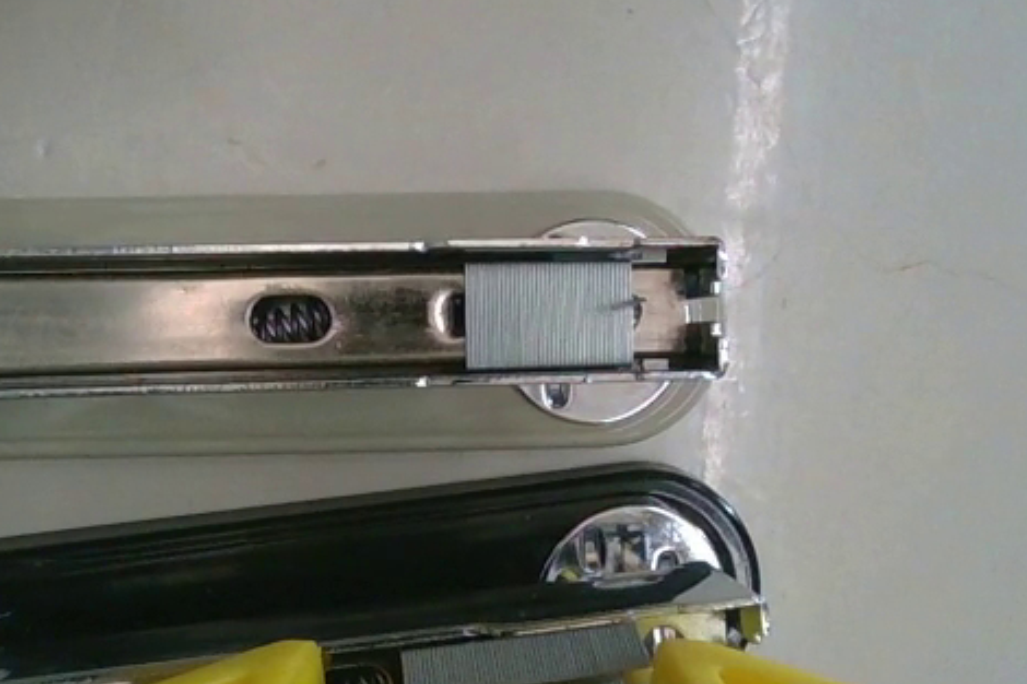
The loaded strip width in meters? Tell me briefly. Roughly 0.012 metres.
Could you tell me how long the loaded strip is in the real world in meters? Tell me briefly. Around 0.019 metres, longest side.
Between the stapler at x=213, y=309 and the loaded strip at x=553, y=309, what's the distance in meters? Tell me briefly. Around 0.037 metres.
